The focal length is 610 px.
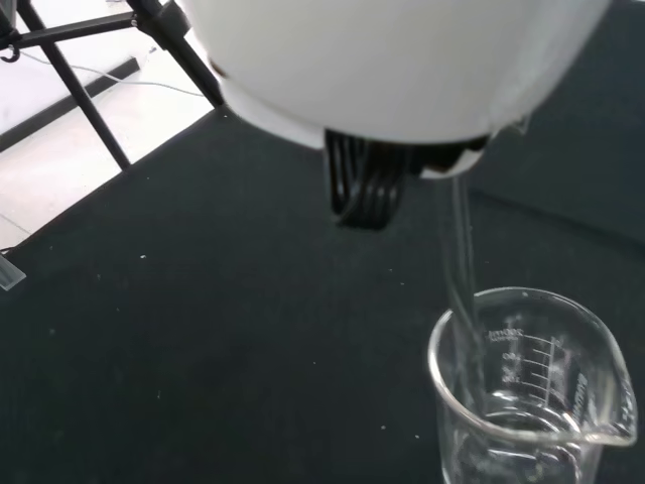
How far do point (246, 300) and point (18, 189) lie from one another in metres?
1.742

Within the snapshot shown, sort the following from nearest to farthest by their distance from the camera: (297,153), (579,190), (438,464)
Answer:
1. (438,464)
2. (579,190)
3. (297,153)

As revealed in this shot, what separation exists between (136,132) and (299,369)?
176.9 cm

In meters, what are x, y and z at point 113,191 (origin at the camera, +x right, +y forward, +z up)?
(-0.178, 0.519, 0.044)

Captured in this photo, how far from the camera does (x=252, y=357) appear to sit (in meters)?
0.366

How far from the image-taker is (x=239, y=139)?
0.543m

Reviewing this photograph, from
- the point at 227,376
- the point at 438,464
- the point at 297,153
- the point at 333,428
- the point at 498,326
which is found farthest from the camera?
the point at 297,153

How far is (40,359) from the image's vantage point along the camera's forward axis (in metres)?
0.395

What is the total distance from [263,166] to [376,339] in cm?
20.6

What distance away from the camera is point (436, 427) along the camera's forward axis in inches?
12.34

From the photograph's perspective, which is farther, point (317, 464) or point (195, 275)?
point (195, 275)

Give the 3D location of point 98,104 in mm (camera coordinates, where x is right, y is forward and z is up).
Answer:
(-788, 2154, 482)

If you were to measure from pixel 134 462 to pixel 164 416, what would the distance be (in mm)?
28

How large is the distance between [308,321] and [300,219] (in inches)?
3.83

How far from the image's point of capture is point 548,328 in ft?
0.812

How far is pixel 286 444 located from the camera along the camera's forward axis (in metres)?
0.321

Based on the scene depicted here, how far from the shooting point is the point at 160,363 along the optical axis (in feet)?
1.231

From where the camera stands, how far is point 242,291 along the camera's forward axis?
0.407m

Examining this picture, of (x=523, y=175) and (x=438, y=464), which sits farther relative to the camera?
(x=523, y=175)

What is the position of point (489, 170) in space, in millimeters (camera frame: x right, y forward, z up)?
(120, 453, 53)

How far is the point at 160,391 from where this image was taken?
1.179 ft

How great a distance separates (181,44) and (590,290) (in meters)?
0.421
